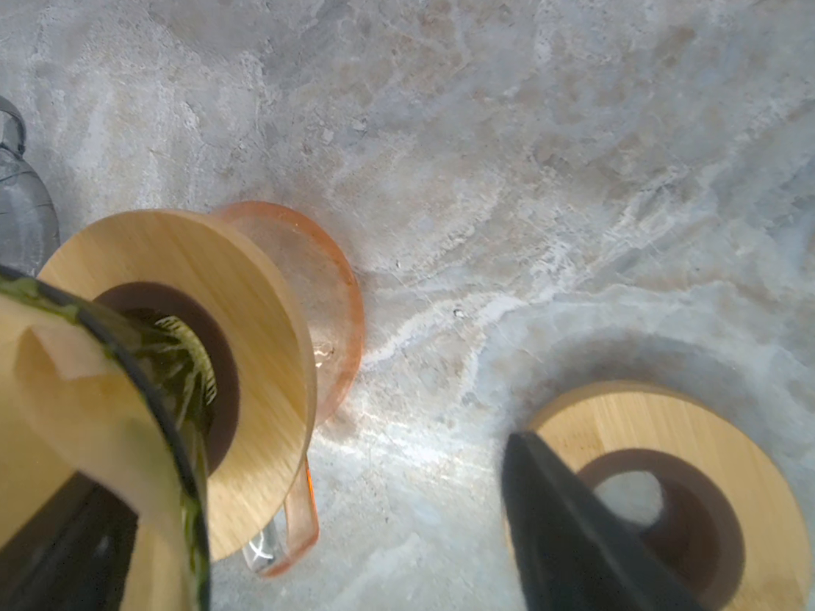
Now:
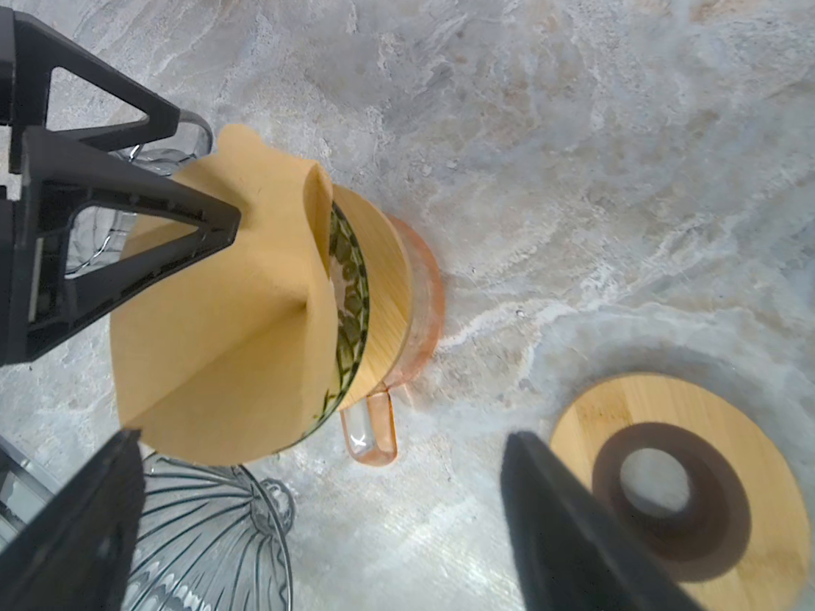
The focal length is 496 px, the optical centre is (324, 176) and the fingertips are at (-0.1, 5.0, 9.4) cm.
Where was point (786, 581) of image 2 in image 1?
out of view
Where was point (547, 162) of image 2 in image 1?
[482, 113]
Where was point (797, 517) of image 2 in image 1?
[793, 533]
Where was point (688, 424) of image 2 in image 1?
[671, 446]
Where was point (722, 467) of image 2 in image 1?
[710, 493]
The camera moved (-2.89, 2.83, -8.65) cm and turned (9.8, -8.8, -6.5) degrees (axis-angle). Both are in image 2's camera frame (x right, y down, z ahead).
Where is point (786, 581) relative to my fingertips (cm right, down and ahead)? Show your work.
In image 1: out of view, so can't triangulate
Depth by eye ≈ 20.4 cm
Right of the camera ≈ 19.2 cm
Down from the camera ≈ 15.7 cm
From the fingertips = (right, down, depth) - fingertips = (19.2, 15.7, 20.4) - (-0.1, 5.0, 9.4) = (19.3, 10.7, 11.0) cm
Would the fingertips close on that exact spot? no
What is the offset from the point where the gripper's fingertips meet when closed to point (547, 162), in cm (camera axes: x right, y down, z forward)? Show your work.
In image 1: (482, 113)
Lens distortion: small
Corrected for the turn = (482, 113) rotated by (-9.8, 8.8, 6.5) degrees = (572, 221)
Parallax in y = 221 - 162 = 59 px
Pixels from centre = 221 - 176 = 45 px
Depth = (focal length * move down - pixels from centre * move ahead) / parallax = (496 * 2.83 - 45 * (-8.65)) / 59 = (1403.68 - (-389.25)) / 59 = 1792.93 / 59 = 30.4 cm
Right of the camera = (x - centre x) * depth / focal length = (547 - 324) * 30.4 / 496 = 13.7 cm
Down from the camera = (y - centre y) * depth / focal length = (162 - 176) * 30.4 / 496 = -0.9 cm
From the fingertips = (right, down, depth) - fingertips = (13.7, -0.9, 30.4) - (-0.1, 5.0, 9.4) = (13.8, -5.9, 21.0) cm
Would the fingertips close on that exact spot? no
